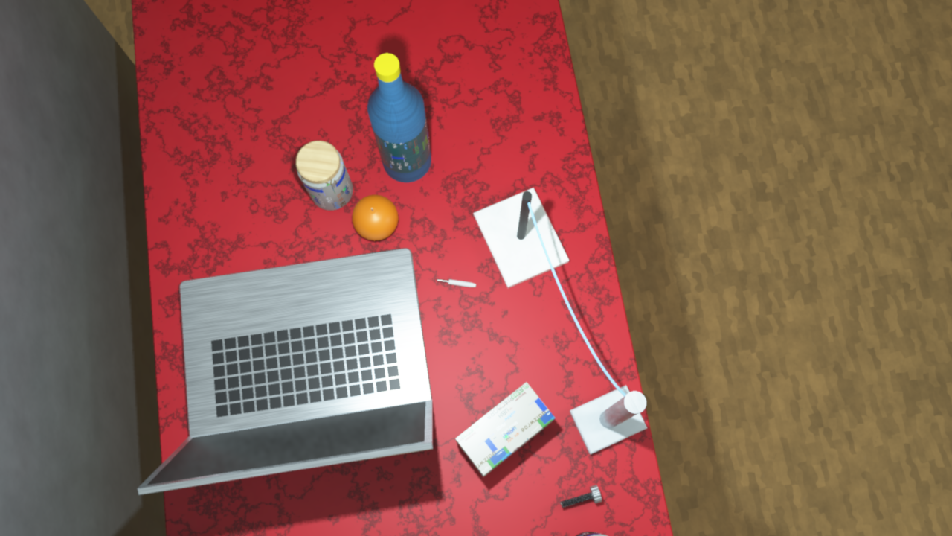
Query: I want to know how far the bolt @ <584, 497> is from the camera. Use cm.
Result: 118 centimeters
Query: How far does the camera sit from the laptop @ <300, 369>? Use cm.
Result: 123 centimeters
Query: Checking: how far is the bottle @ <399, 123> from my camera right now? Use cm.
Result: 113 centimeters
